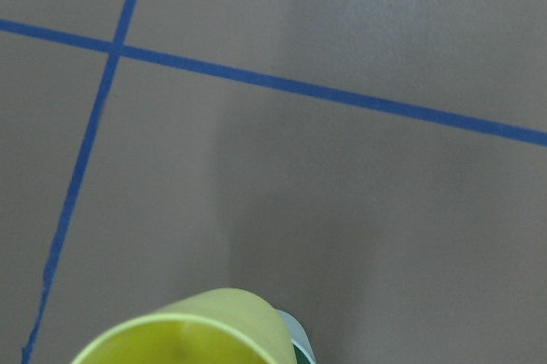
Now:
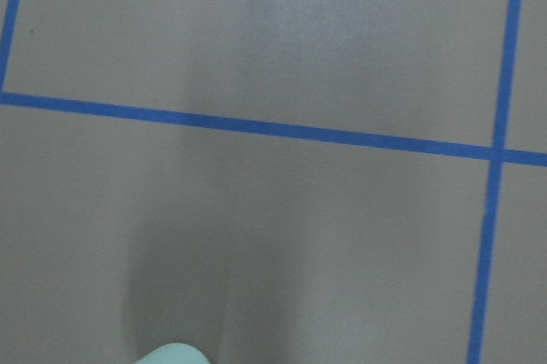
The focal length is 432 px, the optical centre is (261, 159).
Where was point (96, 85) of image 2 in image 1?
[214, 47]
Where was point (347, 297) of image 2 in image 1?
[448, 285]
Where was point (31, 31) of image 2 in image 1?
out of view
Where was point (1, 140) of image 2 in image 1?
[117, 91]
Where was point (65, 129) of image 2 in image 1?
[179, 86]
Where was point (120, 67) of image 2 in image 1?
[239, 31]
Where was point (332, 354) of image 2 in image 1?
[426, 341]
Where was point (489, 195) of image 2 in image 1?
out of view
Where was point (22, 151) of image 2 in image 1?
[136, 103]
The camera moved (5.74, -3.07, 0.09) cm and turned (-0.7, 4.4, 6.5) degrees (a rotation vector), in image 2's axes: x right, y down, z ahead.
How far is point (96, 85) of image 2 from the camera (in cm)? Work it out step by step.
Match in image 1: (214, 47)
Lens distortion: small
Without the rotation = (214, 47) rotated by (0.7, -4.4, -6.5) degrees = (167, 48)
Parallax in x = 167 - 96 = 71 px
Pixels from centre = 167 - 261 = -94 px
Depth = (focal length * move right - pixels from centre * move ahead) / parallax = (432 * 5.74 - (-94) * 0.09) / 71 = (2479.68 - (-8.46)) / 71 = 2488.14 / 71 = 35.0 cm
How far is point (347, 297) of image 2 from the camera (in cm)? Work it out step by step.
Match in image 1: (448, 285)
Lens distortion: small
Without the rotation = (448, 285) rotated by (0.7, -4.4, -6.5) degrees = (422, 256)
Parallax in x = 422 - 347 = 75 px
Pixels from centre = 422 - 261 = 161 px
Depth = (focal length * move right - pixels from centre * move ahead) / parallax = (432 * 5.74 - 161 * 0.09) / 75 = (2479.68 - 14.49) / 75 = 2465.19 / 75 = 32.9 cm
